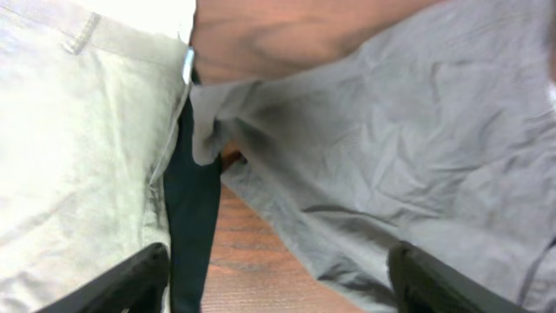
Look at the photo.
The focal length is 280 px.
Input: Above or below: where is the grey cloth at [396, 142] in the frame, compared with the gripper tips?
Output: In the frame, the grey cloth at [396, 142] is above the gripper tips.
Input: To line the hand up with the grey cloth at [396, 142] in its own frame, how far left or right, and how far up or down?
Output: Go 131 mm right and 52 mm down.
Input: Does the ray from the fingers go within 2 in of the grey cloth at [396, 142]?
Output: No
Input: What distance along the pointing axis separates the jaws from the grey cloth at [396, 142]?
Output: 222 mm from the fingertips.
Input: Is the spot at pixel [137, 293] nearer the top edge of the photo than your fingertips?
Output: No.
